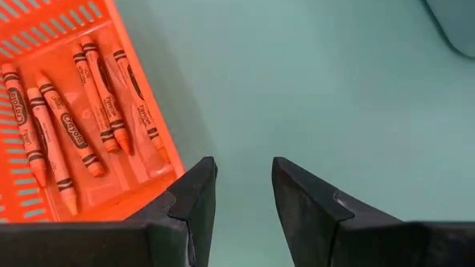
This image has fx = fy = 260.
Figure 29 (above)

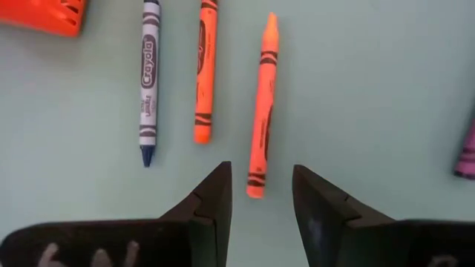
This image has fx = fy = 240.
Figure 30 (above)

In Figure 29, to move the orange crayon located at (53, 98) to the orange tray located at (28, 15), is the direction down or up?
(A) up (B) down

A

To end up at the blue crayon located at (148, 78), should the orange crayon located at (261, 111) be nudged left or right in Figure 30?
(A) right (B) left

B

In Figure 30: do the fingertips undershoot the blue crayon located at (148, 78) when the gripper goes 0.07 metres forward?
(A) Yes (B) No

B

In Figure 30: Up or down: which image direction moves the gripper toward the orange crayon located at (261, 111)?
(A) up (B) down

A

